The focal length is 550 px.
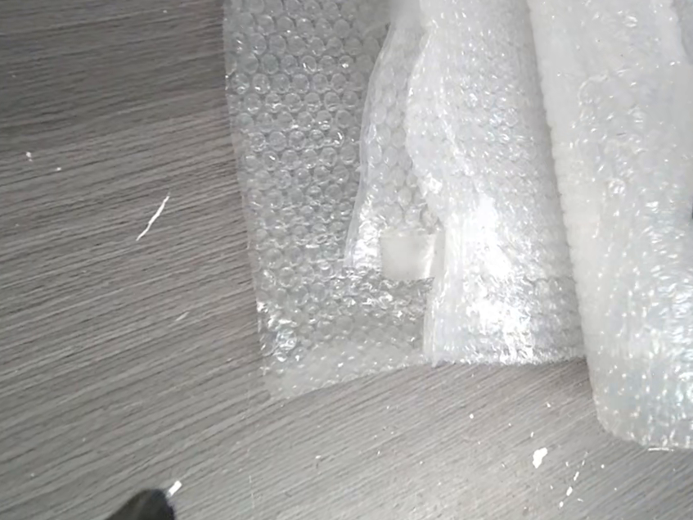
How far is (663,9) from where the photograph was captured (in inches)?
10.66

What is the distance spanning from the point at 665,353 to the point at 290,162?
0.21 meters

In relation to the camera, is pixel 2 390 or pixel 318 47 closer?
pixel 2 390

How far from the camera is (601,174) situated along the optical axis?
272 mm

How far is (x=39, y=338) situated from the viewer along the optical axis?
26.5cm

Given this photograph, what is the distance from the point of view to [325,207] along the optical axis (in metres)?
0.29

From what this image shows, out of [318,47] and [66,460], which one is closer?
[66,460]

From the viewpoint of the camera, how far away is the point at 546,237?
301 mm

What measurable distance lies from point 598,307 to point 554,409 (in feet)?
0.24

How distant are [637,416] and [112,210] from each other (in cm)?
27.3

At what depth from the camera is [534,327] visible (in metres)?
0.30

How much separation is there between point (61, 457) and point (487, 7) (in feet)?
0.96

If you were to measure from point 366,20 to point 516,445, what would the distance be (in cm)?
24.1

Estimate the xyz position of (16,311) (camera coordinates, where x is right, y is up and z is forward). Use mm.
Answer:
(-139, -19, 263)

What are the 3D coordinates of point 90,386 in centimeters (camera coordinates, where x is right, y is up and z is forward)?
(-11.0, -5.1, 26.8)

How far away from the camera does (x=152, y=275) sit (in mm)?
275

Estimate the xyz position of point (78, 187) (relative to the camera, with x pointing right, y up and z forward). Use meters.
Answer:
(-0.119, 0.032, 0.269)

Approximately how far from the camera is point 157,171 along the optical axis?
277 millimetres

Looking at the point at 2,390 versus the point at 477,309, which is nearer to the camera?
the point at 2,390

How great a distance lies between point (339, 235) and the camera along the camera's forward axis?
0.29 m

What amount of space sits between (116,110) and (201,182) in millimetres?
49
